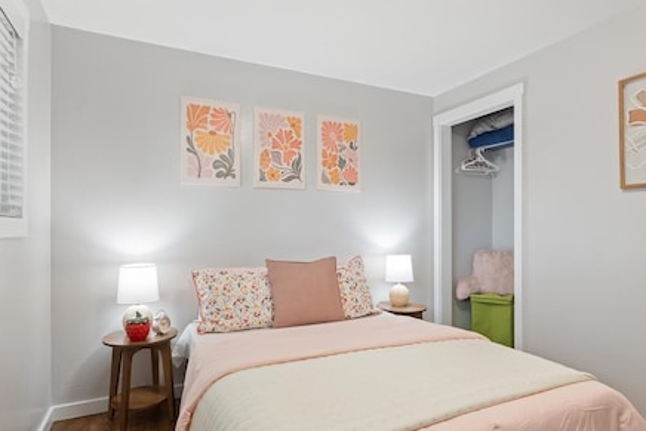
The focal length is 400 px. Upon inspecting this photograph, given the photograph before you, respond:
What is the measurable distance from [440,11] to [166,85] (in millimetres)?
1916

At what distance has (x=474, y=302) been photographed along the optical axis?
3.67 meters

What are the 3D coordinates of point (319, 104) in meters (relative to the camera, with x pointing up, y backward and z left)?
(0.93, -3.47, 0.03)

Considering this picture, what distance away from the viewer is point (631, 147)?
2348 mm

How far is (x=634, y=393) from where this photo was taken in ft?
7.47

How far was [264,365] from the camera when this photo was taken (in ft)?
5.67

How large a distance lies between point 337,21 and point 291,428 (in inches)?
92.4

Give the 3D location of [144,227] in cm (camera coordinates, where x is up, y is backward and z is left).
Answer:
(-9, -285, 124)

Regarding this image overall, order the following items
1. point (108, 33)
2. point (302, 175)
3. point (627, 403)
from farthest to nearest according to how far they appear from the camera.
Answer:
1. point (302, 175)
2. point (108, 33)
3. point (627, 403)

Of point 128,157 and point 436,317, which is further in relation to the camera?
point 436,317

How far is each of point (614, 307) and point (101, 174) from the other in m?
3.41

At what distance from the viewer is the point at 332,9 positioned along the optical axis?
2465 mm

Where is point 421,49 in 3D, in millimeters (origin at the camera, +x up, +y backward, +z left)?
(1208, -2992, -727)

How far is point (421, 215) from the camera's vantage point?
387 centimetres

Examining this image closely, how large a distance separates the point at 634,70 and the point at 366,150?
195cm

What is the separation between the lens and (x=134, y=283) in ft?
8.16

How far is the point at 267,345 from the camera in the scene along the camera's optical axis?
2.02 metres

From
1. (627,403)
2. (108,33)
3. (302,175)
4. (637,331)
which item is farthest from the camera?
(302,175)

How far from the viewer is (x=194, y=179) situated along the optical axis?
3.01 meters

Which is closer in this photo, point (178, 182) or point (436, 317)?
point (178, 182)

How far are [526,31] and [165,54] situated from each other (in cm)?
250

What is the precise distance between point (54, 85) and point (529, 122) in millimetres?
3282

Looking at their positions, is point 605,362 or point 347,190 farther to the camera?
point 347,190
